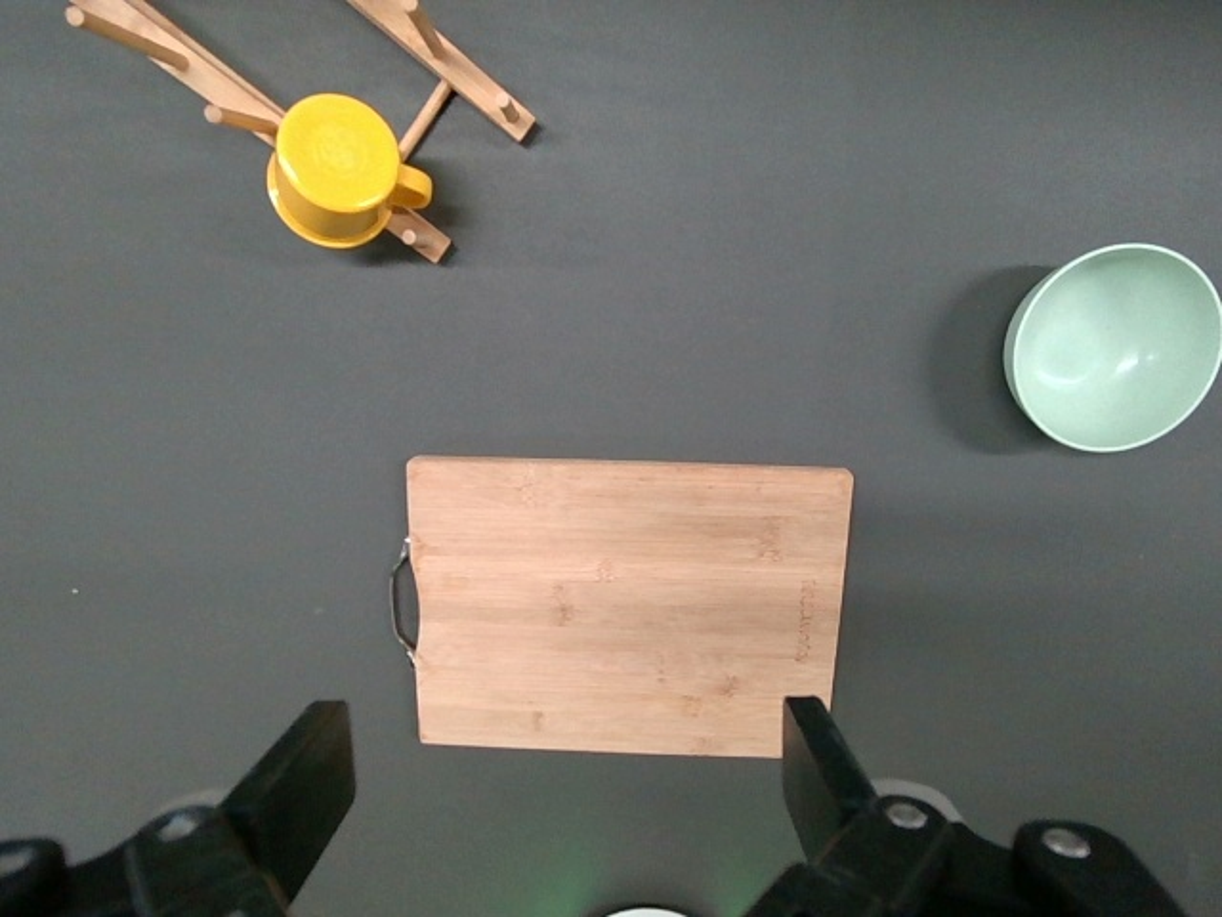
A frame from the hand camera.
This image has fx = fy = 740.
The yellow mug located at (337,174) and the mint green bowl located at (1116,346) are 52.4cm apart.
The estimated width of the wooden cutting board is 32.3cm.
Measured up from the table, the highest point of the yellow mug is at 11.5cm.
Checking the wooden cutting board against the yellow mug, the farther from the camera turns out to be the wooden cutting board.
